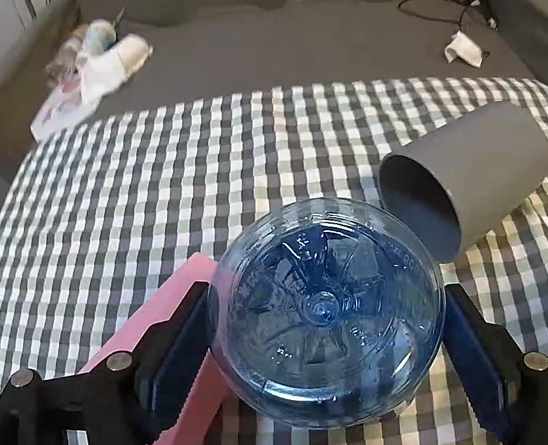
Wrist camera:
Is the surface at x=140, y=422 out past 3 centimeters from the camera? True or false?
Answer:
True
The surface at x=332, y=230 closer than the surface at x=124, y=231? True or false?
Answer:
True
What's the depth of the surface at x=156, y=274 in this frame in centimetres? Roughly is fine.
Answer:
Measured from the camera, the surface at x=156, y=274 is 23 centimeters away.
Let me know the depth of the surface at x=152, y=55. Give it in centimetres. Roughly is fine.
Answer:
The surface at x=152, y=55 lies at roughly 79 centimeters from the camera.
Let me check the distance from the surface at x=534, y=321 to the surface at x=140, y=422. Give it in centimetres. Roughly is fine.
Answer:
A string stretched from the surface at x=534, y=321 to the surface at x=140, y=422 would measure 21 centimeters.
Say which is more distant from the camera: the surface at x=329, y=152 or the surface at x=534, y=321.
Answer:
Depth comparison of the surface at x=329, y=152 and the surface at x=534, y=321: the farther is the surface at x=329, y=152.
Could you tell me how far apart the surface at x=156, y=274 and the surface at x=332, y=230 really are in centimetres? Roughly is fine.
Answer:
Straight-line distance, the surface at x=156, y=274 to the surface at x=332, y=230: 16 centimeters.
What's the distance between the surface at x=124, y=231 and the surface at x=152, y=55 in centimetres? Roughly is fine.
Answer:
As the crow flies, the surface at x=124, y=231 to the surface at x=152, y=55 is 70 centimeters.
